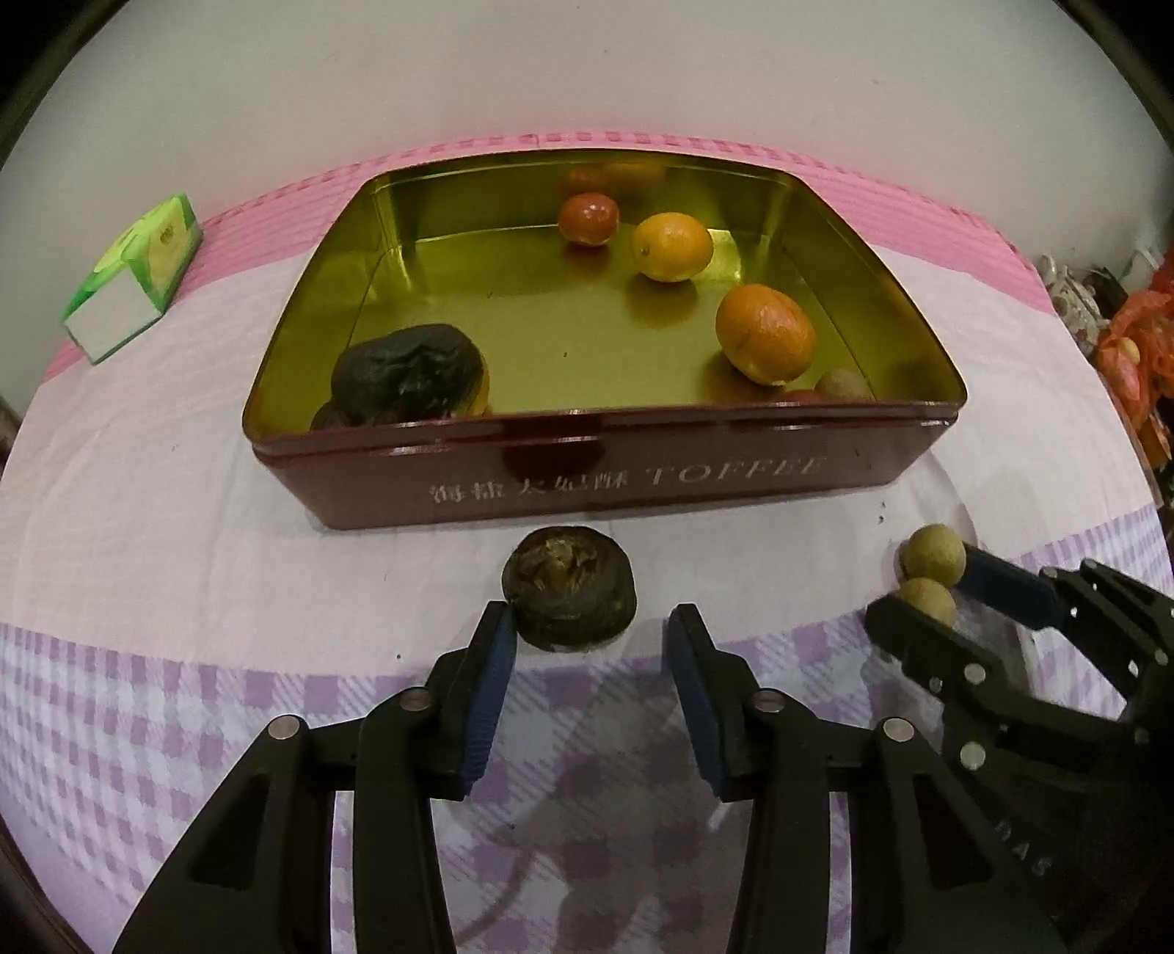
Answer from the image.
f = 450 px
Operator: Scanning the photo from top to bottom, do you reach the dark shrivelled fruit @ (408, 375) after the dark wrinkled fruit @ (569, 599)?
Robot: No
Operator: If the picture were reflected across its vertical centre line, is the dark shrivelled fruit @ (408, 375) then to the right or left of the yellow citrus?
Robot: Right
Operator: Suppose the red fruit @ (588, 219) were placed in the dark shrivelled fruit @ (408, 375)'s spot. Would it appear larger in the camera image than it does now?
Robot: Yes
